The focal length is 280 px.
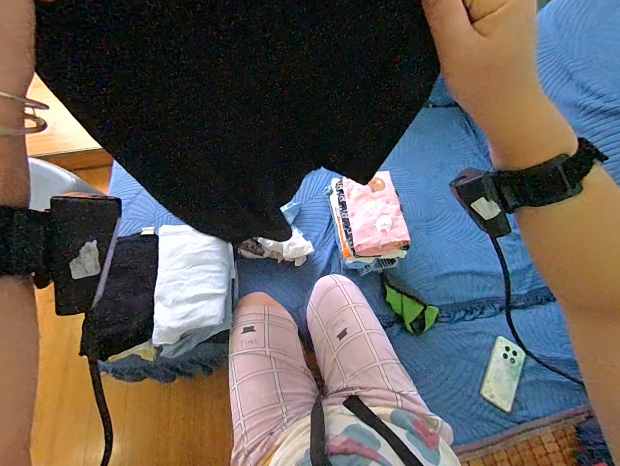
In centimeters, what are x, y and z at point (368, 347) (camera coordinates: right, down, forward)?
(12.4, 24.2, 60.0)

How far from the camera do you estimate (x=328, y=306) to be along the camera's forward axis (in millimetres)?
692

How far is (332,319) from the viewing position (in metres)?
0.662

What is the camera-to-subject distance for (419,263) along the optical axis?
834mm

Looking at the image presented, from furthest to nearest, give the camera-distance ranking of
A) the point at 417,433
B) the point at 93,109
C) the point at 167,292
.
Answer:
1. the point at 167,292
2. the point at 417,433
3. the point at 93,109

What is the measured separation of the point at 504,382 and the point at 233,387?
2.190 ft

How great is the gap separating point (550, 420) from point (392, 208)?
24.36 inches

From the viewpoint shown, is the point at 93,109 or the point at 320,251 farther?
the point at 320,251

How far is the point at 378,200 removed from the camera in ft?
2.371

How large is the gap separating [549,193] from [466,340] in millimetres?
653

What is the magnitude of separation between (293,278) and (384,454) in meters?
0.483

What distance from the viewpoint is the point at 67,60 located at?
22.4cm

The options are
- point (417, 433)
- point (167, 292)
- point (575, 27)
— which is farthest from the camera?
point (575, 27)

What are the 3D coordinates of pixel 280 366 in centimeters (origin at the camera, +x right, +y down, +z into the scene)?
(-6.2, 28.2, 60.2)

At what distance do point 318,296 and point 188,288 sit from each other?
312 mm

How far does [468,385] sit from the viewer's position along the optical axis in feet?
2.339

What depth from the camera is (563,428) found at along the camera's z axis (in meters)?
0.655

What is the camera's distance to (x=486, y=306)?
808 mm

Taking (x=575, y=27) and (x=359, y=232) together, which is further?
(x=575, y=27)

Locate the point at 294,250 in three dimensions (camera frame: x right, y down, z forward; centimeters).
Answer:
(-4.2, 4.8, 79.3)

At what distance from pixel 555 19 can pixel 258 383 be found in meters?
1.310

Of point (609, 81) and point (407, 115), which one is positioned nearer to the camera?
point (407, 115)

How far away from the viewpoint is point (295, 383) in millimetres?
596
